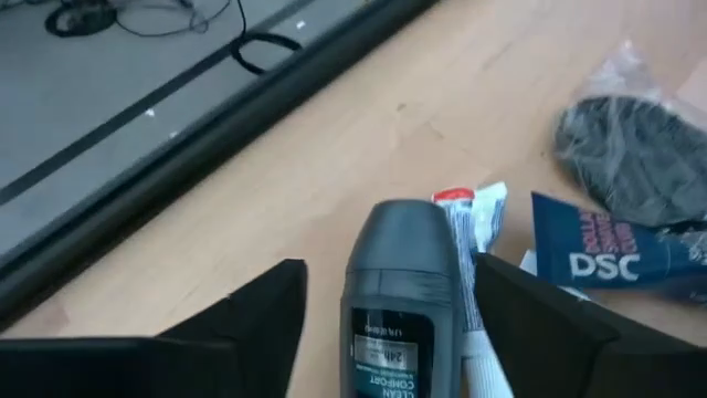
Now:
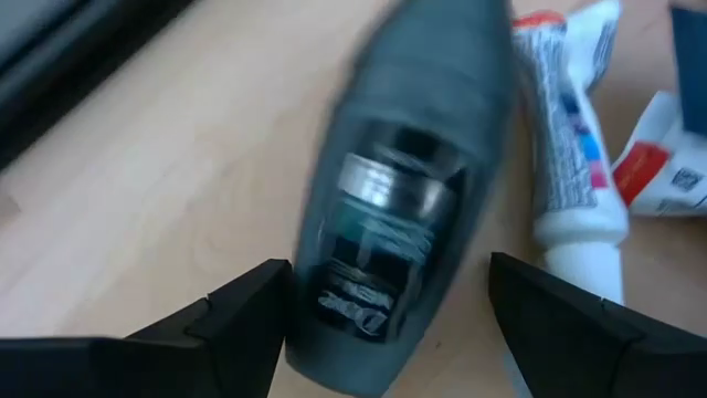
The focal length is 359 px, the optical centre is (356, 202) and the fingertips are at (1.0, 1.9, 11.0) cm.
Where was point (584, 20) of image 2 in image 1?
[484, 198]
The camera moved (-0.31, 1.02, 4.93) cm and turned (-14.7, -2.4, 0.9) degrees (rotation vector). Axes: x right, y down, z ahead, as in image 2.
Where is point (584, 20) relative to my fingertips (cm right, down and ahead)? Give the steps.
In image 1: (484, 198)
Lens distortion: small
Corrected for the turn = (484, 198) rotated by (14.7, 2.4, -0.9) degrees = (506, 100)
Parallax in y = 100 - 20 = 80 px
Pixels from centre = 100 - 202 = -102 px
Depth = (focal length × move down - pixels from centre × move ahead) / parallax = (359 × 1.02 - (-102) × 4.93) / 80 = (366.18 - (-502.86)) / 80 = 869.04 / 80 = 10.9 cm
Right of the camera = (x - centre x) × depth / focal length = (584 - 356) × 10.9 / 359 = 6.9 cm
Down from the camera = (y - centre y) × depth / focal length = (20 - 202) × 10.9 / 359 = -5.5 cm
From the fingertips = (right, down, depth) - fingertips = (6.9, -5.5, 10.9) - (1.0, 1.9, 11.0) = (5.9, -7.4, -0.1) cm
Would the fingertips close on that exact spot? no
